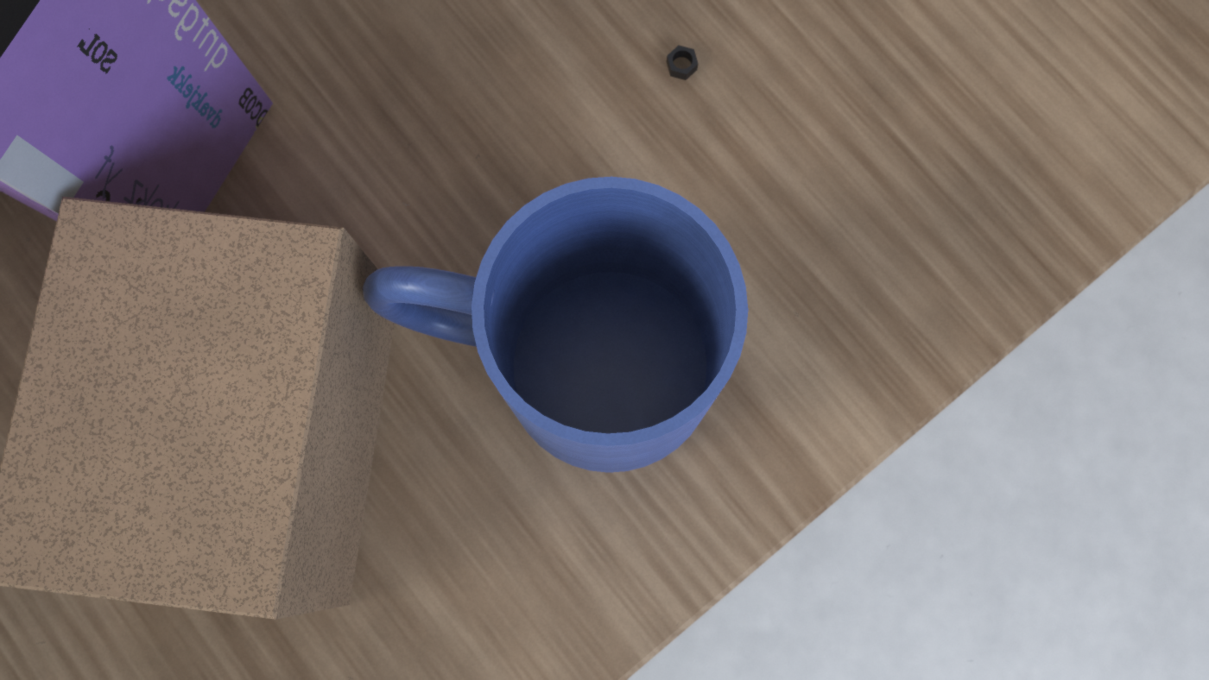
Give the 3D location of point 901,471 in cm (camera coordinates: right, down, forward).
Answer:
(28.5, 12.7, 100.9)

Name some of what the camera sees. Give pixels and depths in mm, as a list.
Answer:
- mug (591, 318): 342 mm
- box (194, 413): 265 mm

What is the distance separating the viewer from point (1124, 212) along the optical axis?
0.35 meters

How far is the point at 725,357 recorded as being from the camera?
0.851ft

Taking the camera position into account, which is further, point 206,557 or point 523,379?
point 523,379

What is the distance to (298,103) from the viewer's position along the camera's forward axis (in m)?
0.36

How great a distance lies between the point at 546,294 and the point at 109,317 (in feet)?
0.43

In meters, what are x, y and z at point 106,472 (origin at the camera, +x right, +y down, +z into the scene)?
(-0.124, 0.033, 0.262)

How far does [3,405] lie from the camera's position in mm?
342

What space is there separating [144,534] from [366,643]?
3.56 inches

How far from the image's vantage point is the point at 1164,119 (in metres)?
0.36

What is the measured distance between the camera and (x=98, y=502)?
261 millimetres

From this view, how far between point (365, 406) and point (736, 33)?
7.10 inches

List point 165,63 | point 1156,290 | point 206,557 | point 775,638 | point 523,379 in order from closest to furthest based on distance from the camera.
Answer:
1. point 206,557
2. point 165,63
3. point 523,379
4. point 775,638
5. point 1156,290

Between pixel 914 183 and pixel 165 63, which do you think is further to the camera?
pixel 914 183

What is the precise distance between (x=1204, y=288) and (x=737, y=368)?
2.933 feet

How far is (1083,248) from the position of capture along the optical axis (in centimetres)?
35.0

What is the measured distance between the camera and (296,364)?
26.7cm
